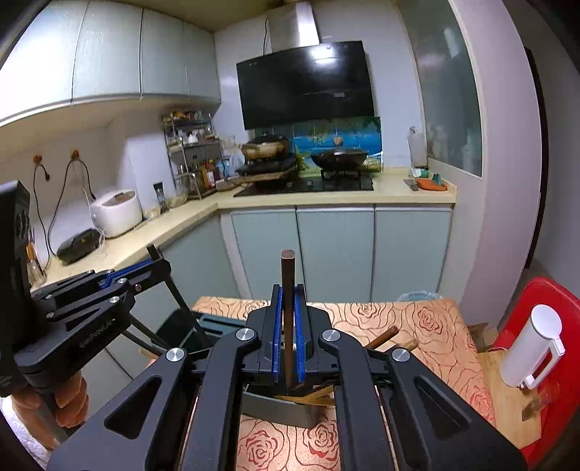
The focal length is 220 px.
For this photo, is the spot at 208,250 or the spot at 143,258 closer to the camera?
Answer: The spot at 143,258.
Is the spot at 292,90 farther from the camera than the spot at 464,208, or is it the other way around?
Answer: The spot at 292,90.
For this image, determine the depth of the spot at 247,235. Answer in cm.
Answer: About 119.8 cm.
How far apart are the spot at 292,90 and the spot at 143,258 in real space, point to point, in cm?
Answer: About 124.2 cm.
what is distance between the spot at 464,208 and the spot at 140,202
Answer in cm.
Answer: About 160.1 cm.
